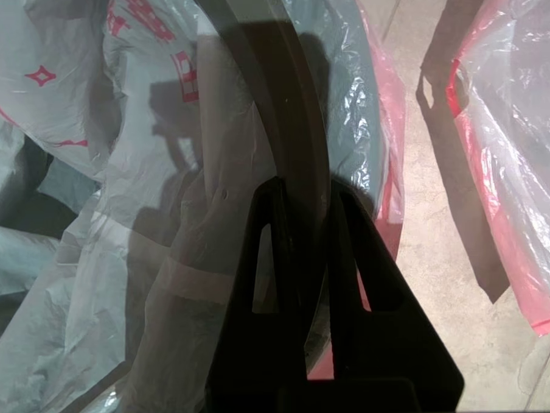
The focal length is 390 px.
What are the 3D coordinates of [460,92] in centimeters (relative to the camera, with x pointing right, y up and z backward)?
(15.3, 9.4, -32.1)

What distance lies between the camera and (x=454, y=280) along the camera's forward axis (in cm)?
40.3

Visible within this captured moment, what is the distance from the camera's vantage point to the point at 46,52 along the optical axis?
0.163m

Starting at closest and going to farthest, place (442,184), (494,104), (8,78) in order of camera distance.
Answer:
(8,78) < (494,104) < (442,184)

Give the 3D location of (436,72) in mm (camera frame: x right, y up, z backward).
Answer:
(158, 132, -382)

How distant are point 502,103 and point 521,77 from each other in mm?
28

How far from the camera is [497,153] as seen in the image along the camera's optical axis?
31.3cm

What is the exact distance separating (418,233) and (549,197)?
11.9 centimetres

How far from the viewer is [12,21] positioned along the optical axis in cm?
15.1

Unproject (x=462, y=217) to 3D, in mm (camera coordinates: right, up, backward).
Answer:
(189, -11, -396)

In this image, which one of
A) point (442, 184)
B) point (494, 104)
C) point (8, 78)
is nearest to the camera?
point (8, 78)

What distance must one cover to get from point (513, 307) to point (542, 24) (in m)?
0.274

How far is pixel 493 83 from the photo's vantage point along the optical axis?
310mm

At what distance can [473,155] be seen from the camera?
326 millimetres

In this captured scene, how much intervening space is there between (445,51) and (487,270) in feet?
0.740

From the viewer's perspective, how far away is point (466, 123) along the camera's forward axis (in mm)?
322

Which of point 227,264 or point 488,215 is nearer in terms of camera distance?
point 227,264

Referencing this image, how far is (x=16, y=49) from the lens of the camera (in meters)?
0.158

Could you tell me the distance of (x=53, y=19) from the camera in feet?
0.508

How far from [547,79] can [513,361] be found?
290 mm

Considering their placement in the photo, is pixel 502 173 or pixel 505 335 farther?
pixel 505 335

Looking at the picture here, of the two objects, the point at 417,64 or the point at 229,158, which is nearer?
the point at 229,158
